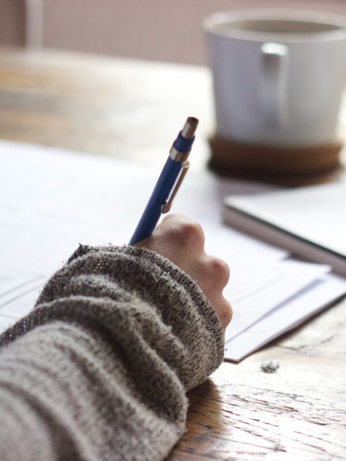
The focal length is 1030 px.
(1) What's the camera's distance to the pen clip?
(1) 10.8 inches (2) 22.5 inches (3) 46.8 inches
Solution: 2
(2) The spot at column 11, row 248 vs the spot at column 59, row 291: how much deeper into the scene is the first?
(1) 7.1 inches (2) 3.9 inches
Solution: 1
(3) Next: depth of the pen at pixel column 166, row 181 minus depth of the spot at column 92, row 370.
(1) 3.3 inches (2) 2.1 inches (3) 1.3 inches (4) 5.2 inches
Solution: 1
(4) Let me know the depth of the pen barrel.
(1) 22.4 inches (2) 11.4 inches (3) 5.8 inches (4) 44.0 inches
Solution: 1
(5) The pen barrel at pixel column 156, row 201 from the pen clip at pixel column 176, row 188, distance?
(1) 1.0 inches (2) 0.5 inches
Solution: 2
